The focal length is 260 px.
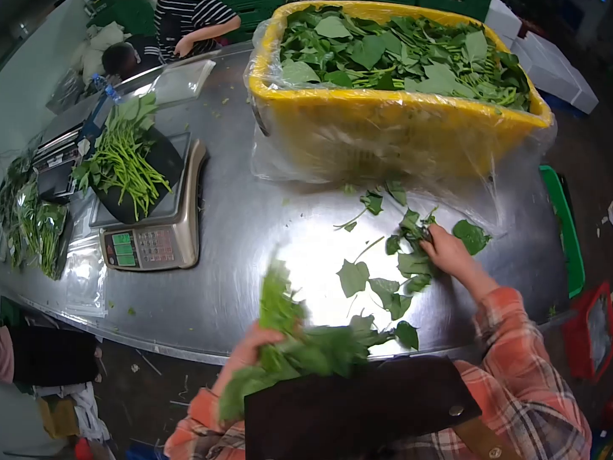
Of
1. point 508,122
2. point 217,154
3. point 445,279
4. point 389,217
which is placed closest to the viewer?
point 508,122

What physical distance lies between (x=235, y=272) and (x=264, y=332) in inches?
10.47

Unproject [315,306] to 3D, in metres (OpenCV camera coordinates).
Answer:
(0.018, 0.160, 0.529)

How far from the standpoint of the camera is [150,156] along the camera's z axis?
573 millimetres

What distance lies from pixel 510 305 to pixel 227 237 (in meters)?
0.60

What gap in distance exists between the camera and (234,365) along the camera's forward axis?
1.055 ft

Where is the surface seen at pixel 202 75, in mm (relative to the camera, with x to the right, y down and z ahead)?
(-399, -584, 801)

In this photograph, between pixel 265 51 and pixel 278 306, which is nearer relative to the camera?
pixel 278 306

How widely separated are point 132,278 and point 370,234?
63.2cm

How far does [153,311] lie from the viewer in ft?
1.81

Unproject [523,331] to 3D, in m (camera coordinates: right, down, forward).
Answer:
(0.306, 0.146, 0.251)

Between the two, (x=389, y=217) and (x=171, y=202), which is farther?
(x=389, y=217)

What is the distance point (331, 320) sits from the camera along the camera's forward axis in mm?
512

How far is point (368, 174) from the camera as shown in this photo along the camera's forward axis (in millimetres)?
560

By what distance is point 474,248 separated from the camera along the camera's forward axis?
0.53 meters

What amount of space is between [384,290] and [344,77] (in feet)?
1.37

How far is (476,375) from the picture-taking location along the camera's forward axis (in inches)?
8.26

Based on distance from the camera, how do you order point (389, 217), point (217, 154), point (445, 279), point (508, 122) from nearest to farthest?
point (508, 122), point (445, 279), point (389, 217), point (217, 154)

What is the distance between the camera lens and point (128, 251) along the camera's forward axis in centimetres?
56.5

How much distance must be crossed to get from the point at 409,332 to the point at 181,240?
54.2 centimetres

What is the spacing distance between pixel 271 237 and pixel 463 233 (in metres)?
0.46

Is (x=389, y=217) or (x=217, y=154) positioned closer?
(x=389, y=217)

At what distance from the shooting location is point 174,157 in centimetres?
55.3
